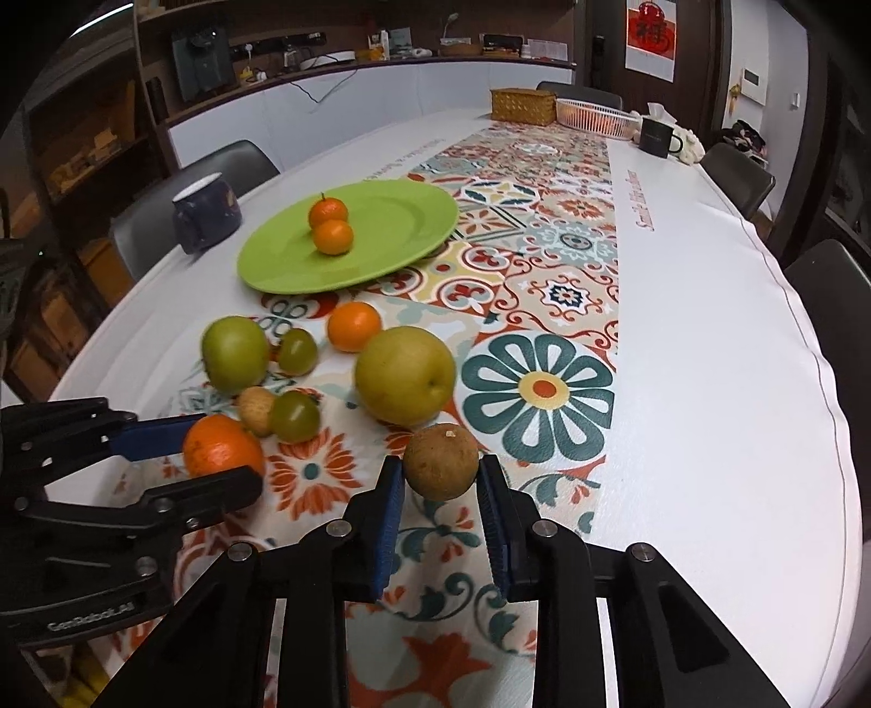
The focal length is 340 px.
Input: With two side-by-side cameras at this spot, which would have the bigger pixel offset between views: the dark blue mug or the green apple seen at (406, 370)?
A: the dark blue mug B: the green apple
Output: B
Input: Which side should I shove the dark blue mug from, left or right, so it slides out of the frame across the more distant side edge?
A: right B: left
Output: B
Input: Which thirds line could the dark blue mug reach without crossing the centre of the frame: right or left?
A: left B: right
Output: A
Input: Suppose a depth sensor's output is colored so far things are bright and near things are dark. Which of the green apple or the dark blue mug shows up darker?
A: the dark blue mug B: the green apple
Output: B
